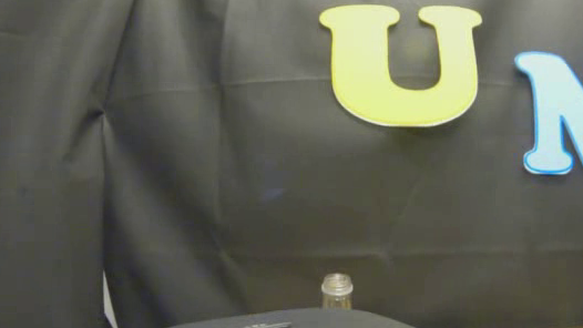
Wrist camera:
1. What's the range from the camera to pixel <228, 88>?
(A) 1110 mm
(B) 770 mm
B
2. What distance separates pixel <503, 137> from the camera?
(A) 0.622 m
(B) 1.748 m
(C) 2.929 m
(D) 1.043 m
A
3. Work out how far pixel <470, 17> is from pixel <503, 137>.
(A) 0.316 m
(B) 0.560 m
A
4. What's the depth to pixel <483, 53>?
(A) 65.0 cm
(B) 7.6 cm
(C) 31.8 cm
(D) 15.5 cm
A
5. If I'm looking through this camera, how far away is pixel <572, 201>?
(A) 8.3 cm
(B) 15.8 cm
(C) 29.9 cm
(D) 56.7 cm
D
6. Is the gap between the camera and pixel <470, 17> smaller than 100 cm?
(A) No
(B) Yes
B
